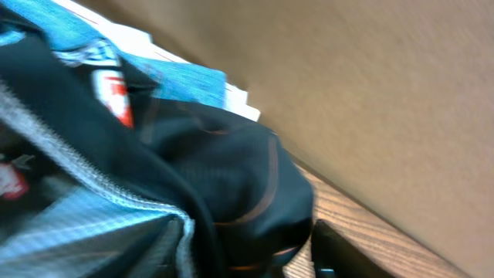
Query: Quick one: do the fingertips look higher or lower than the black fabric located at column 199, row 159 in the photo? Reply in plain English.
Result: The fingertips are lower in the photo.
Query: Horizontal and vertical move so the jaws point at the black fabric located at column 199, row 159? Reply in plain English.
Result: Just 17 mm to the left and 25 mm up.
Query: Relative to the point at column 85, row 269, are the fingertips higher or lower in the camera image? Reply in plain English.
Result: In the camera image, the fingertips appear higher than the point at column 85, row 269.
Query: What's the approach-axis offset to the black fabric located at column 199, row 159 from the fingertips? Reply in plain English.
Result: About 9 mm, forward only.
